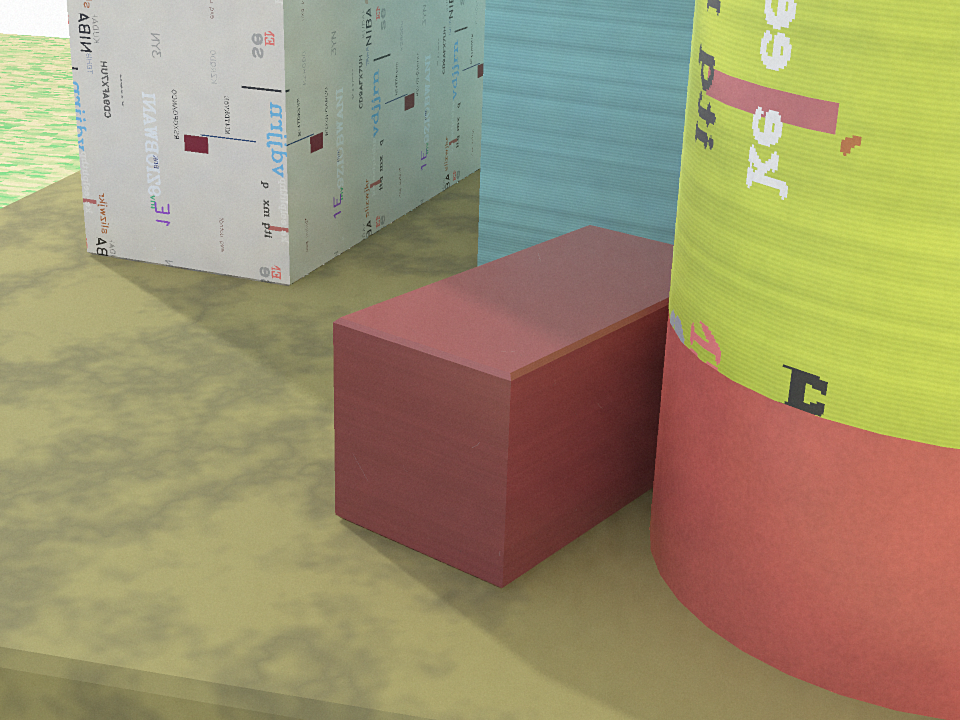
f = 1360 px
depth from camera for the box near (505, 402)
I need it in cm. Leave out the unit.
19.8
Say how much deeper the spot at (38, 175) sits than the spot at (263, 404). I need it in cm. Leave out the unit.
308.6
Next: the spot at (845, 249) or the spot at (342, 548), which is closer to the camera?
spot at (845, 249)
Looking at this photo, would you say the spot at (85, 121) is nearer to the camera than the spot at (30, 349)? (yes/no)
no
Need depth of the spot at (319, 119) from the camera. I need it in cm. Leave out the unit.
33.8
